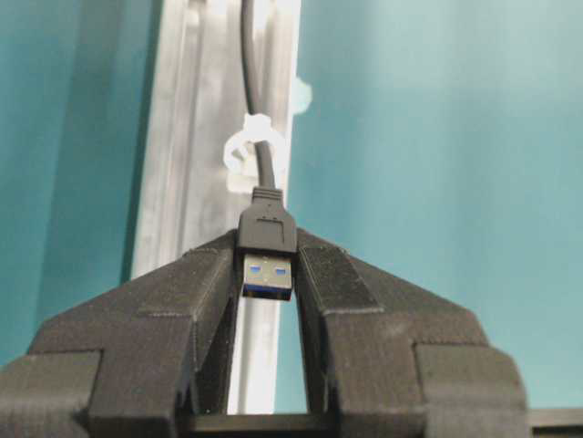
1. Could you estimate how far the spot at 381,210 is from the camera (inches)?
10.6in
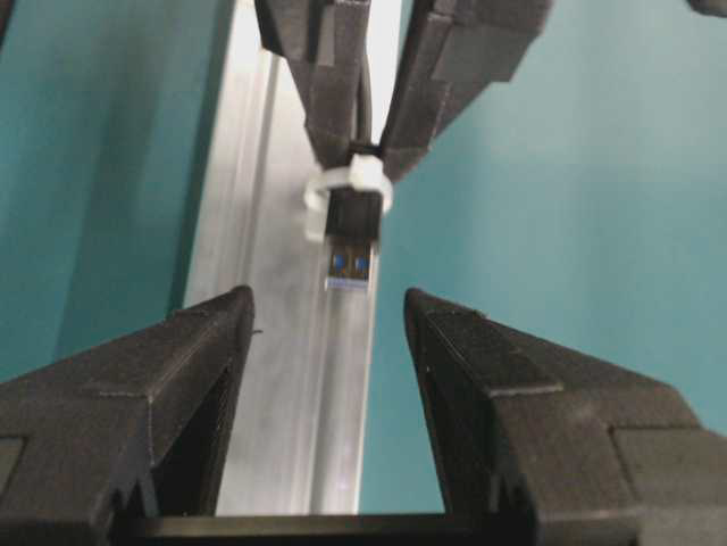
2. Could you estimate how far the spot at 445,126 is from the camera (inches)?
6.6in
